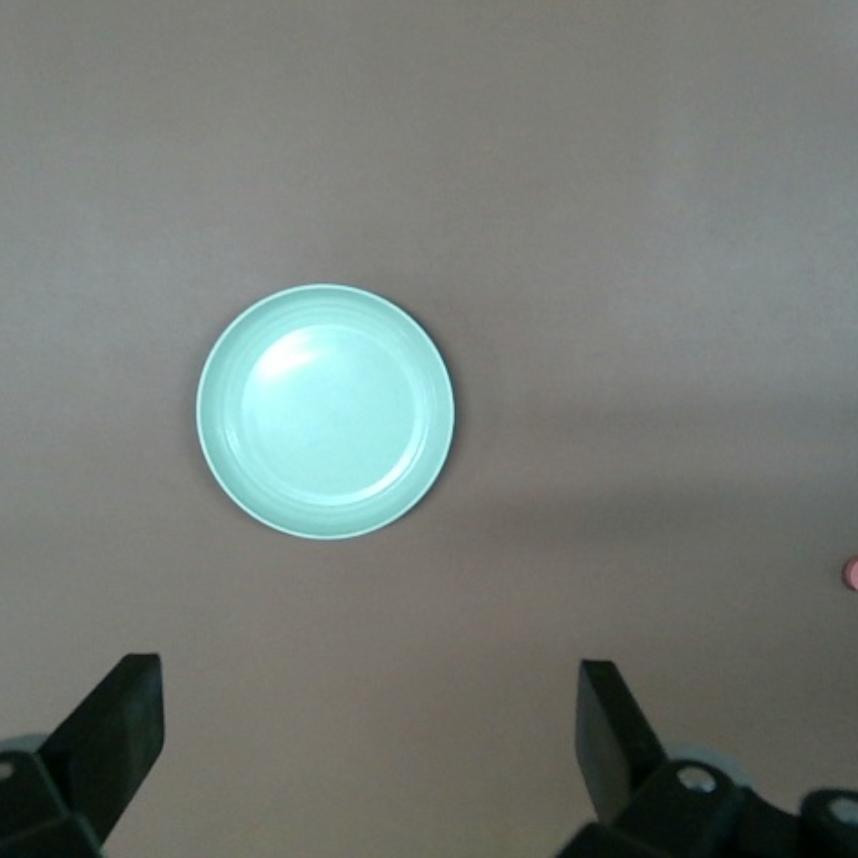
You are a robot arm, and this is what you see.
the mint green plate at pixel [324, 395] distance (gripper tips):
16 inches
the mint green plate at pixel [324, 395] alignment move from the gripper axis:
3 inches to the left; 2 inches up
